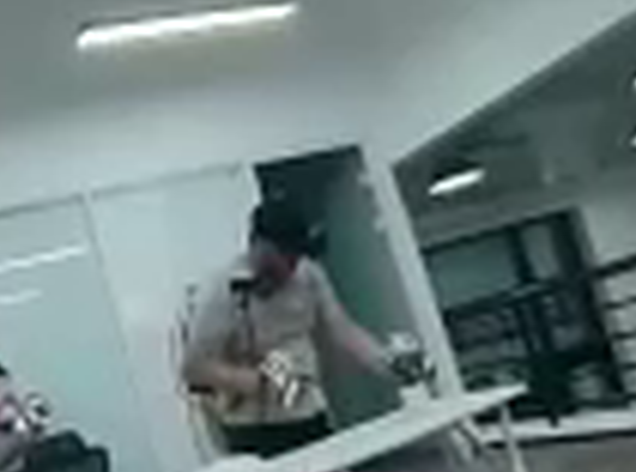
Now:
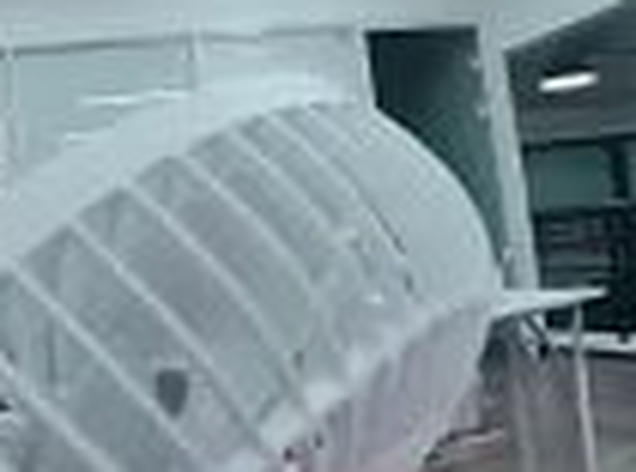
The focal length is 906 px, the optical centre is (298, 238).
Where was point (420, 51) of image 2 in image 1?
[310, 176]
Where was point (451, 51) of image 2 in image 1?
[339, 171]
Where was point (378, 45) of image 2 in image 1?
[268, 176]
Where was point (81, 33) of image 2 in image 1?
out of view
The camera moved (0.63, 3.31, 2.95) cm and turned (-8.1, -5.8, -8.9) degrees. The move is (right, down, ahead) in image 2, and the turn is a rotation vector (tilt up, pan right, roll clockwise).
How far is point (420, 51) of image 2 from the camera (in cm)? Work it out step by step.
Same point in image 1: (310, 176)
Lens distortion: small
Without the rotation = (310, 176) rotated by (8.1, 5.8, 8.9) degrees = (423, 55)
Shift in y = 55 - 51 = 4 px, too small to triangulate
Depth by eye ≈ 544.9 cm
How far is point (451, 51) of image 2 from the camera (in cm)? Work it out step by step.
Same point in image 1: (339, 171)
Lens distortion: small
Without the rotation = (339, 171) rotated by (8.1, 5.8, 8.9) degrees = (454, 54)
Shift in x = 454 - 451 = 3 px, too small to triangulate
Depth by eye ≈ 545.8 cm
